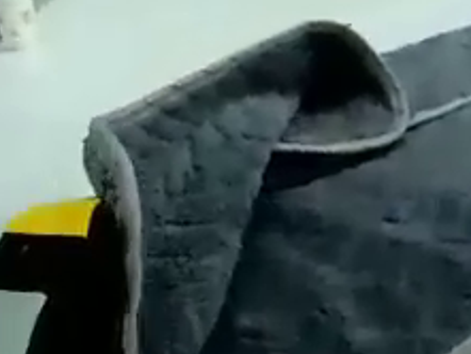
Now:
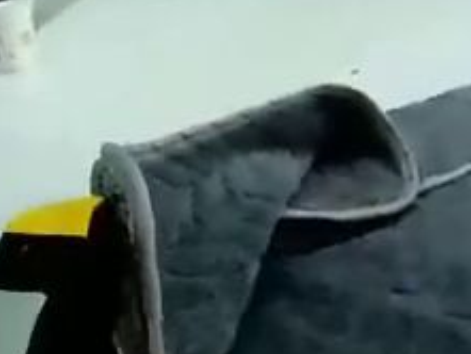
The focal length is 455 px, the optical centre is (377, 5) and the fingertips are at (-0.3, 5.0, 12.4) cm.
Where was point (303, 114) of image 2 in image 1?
[290, 54]
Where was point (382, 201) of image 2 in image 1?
[371, 135]
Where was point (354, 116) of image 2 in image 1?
[342, 52]
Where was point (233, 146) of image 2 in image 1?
[225, 93]
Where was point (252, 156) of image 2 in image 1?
[245, 101]
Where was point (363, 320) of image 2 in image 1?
[355, 250]
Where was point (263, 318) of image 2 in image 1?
[257, 249]
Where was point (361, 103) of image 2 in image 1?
[348, 38]
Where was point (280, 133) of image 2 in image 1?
[269, 75]
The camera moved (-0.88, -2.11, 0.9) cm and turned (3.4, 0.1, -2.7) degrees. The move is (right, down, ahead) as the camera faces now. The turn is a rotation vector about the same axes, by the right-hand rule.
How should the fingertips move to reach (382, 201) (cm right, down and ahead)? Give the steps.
Same point in image 1: (371, 135)
Lens distortion: too large to triangulate
Depth by eye ≈ 23.7 cm
Right of the camera ≈ 0.3 cm
Down from the camera ≈ 10.9 cm
Offset = (right, down, depth) − fingertips = (0.3, 10.9, 23.7) − (-0.3, 5.0, 12.4) = (0.6, 5.9, 11.3) cm
Between the fingers? no
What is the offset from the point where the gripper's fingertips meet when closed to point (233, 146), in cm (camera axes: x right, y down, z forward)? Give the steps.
Same point in image 1: (225, 93)
Lens distortion: too large to triangulate
Depth by eye ≈ 22.2 cm
Right of the camera ≈ -7.6 cm
Down from the camera ≈ 7.4 cm
Offset = (right, down, depth) − fingertips = (-7.6, 7.4, 22.2) − (-0.3, 5.0, 12.4) = (-7.3, 2.4, 9.8) cm
Between the fingers? no
